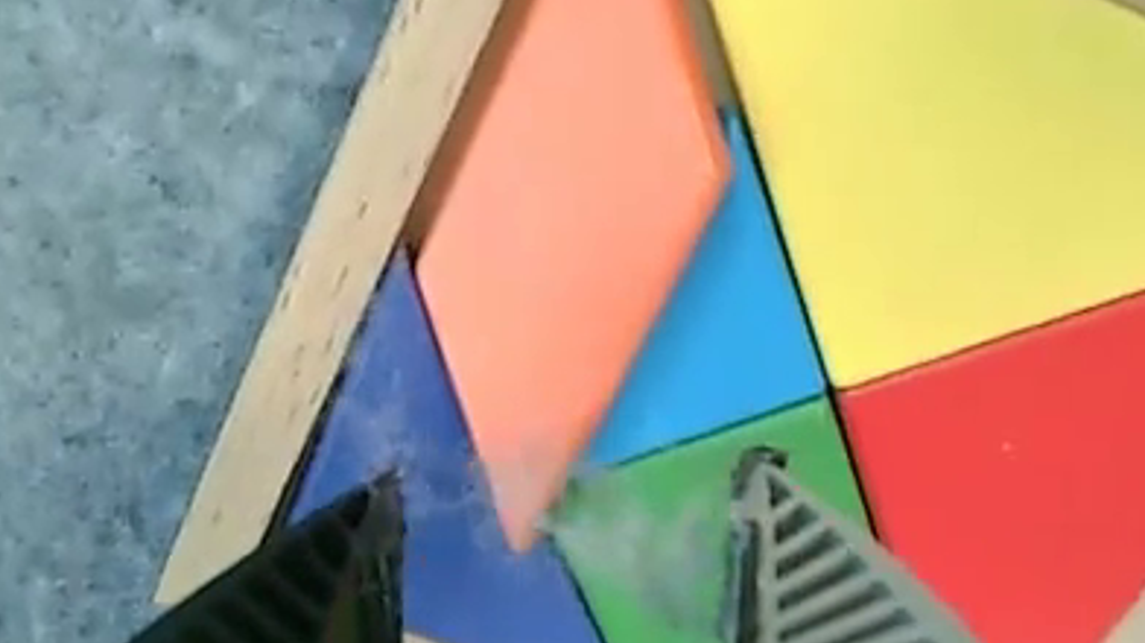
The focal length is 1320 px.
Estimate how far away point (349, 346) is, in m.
0.150
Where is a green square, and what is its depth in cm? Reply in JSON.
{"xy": [638, 527], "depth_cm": 15.9}
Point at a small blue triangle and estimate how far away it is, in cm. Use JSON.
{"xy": [728, 352], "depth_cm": 14.7}
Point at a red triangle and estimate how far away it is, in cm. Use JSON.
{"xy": [1041, 466], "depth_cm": 15.3}
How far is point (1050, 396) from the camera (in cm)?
14.9
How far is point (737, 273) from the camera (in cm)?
14.3
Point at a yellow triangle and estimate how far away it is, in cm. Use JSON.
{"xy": [1003, 153], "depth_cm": 13.7}
